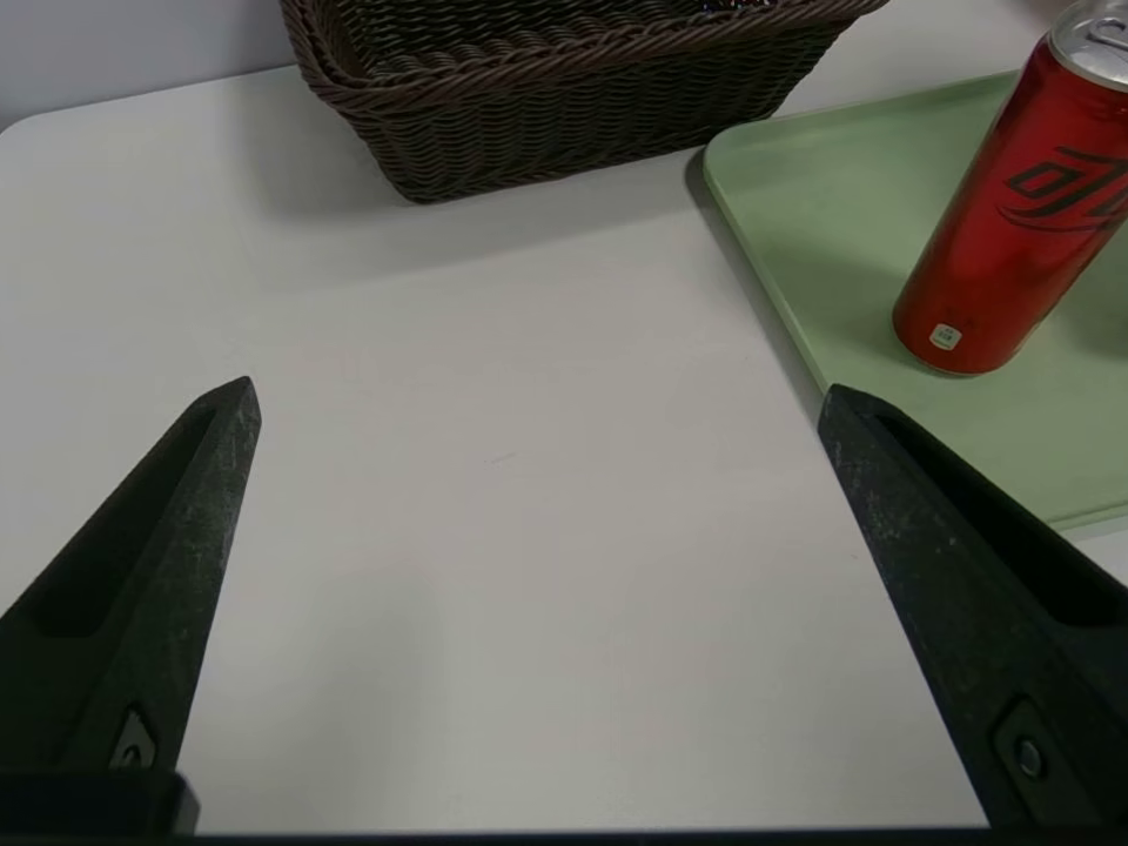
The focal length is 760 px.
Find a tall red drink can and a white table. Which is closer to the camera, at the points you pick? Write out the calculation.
Tall red drink can: pixel (1039, 193), depth ≈ 26.2 cm
White table: pixel (460, 470), depth ≈ 34.6 cm
Depths: 26.2 < 34.6
Closer to the camera: tall red drink can
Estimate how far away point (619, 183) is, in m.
0.437
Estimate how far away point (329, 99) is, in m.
0.337
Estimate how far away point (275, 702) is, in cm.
29.8
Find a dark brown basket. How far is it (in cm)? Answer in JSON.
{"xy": [542, 84], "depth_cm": 34.6}
